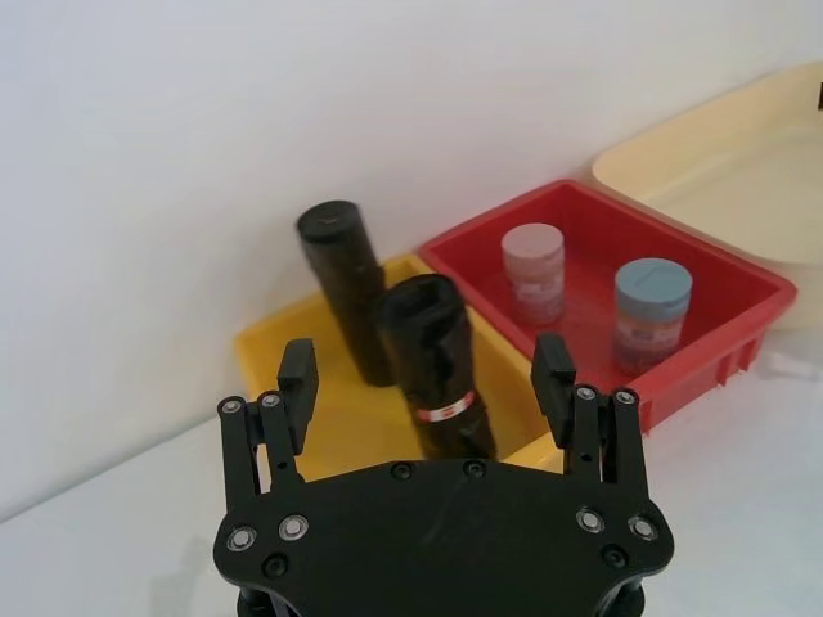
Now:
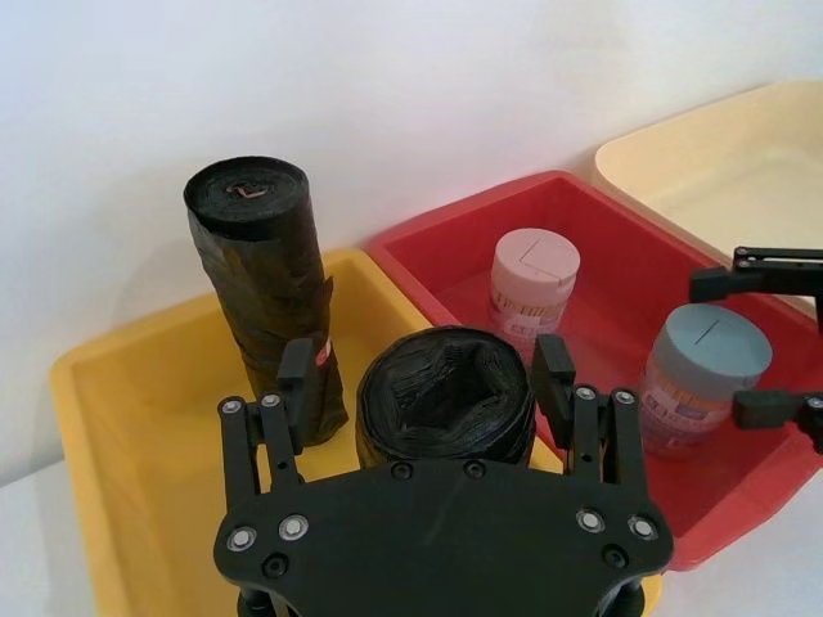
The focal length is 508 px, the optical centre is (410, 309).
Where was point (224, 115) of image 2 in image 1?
[316, 180]
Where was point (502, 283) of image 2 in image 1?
[510, 263]
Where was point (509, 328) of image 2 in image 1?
[522, 296]
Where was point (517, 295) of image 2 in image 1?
[521, 270]
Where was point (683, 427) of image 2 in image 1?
[642, 348]
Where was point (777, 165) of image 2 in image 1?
[798, 140]
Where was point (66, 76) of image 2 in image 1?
[236, 174]
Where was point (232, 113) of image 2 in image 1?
[320, 178]
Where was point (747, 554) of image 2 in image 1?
[703, 438]
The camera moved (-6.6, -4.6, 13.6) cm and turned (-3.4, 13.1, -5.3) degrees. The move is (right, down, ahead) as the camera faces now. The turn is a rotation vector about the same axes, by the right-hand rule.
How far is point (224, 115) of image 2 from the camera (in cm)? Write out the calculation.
Same point in image 1: (316, 180)
Lens distortion: small
Without the rotation = (316, 180) rotated by (3.4, -13.1, 5.3) degrees = (201, 122)
Disparity in x = 201 − 224 = -23 px
Pixels from centre = 201 − 410 = -209 px
Depth = (focal length × move right − pixels from centre × move ahead) ÷ disparity = (508 × (-6.6) − (-209) × 13.6) ÷ (-23) = (-3352.8 − (-2842.4)) ÷ (-23) = -510.4 ÷ (-23) = 22.2 cm
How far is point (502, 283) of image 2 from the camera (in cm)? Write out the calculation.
Same point in image 1: (510, 263)
Lens distortion: small
Without the rotation = (510, 263) rotated by (3.4, -13.1, 5.3) degrees = (398, 238)
Disparity in x = 398 − 502 = -104 px
Pixels from centre = 398 − 410 = -12 px
Depth = (focal length × move right − pixels from centre × move ahead) ÷ disparity = (508 × (-6.6) − (-12) × 13.6) ÷ (-104) = (-3352.8 − (-163.2)) ÷ (-104) = -3189.6 ÷ (-104) = 30.7 cm
